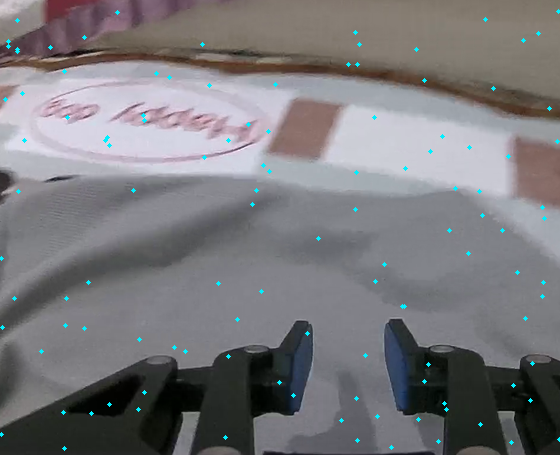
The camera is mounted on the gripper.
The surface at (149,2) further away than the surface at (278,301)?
yes
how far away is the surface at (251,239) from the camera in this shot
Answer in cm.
27.0 centimeters
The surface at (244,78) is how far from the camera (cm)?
39.0 centimeters
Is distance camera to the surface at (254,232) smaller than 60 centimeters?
yes
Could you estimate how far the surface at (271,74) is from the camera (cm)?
38.7 centimeters
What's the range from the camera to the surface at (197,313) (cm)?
23.7 centimeters
